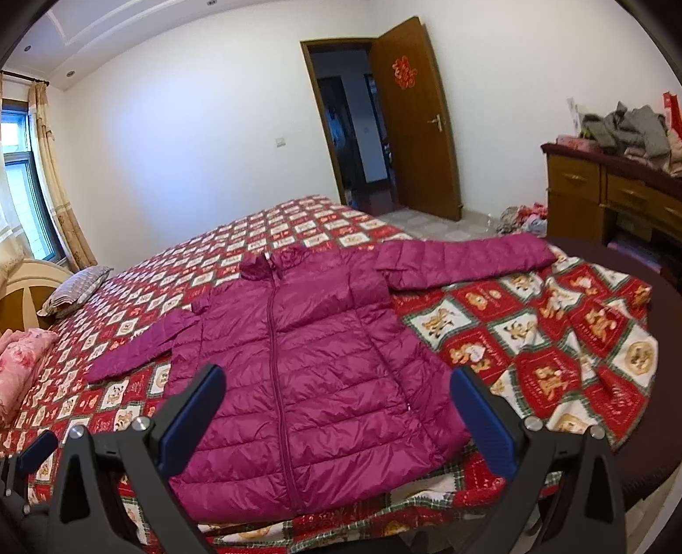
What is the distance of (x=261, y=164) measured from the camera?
2052 millimetres

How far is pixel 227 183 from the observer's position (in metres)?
2.00

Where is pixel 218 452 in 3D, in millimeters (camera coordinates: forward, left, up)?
(221, 129, -183)

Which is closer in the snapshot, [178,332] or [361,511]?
[361,511]

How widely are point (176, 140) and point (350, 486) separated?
7.774 ft

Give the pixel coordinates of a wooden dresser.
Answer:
[616,201]

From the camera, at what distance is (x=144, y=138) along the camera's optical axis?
1.54 m

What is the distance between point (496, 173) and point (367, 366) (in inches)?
70.94

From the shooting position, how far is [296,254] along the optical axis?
0.59 meters

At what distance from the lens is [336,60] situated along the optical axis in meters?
2.89

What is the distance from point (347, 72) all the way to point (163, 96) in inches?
100.73

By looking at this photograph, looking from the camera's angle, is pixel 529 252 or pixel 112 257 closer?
pixel 529 252

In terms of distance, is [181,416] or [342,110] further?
[342,110]

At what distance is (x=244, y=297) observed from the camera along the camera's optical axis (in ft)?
1.65

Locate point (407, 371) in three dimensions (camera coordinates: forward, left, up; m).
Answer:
(0.276, -0.072, -0.101)

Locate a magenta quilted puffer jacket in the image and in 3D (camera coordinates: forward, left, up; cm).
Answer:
(309, 363), at (30.9, 3.8, -10.2)

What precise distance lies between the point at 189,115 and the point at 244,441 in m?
2.33

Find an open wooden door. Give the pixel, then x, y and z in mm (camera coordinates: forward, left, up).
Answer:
(414, 118), at (1991, -631, 1370)

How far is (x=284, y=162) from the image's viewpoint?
211.9 cm

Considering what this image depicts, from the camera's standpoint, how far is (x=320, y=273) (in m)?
0.50

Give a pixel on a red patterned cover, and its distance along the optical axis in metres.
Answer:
[541, 341], 0.249 metres
